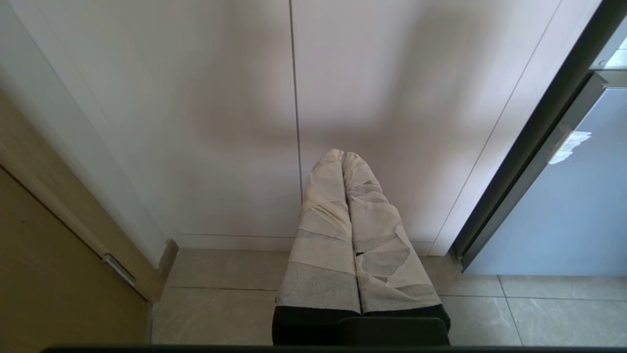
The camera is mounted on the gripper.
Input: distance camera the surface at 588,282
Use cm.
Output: 116.5 cm
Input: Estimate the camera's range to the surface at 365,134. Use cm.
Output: 78.3 cm
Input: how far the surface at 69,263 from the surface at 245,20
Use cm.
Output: 62.0 cm
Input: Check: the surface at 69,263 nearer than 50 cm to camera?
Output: no
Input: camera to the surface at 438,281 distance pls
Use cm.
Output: 117.9 cm
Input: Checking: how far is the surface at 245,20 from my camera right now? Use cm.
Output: 58.1 cm
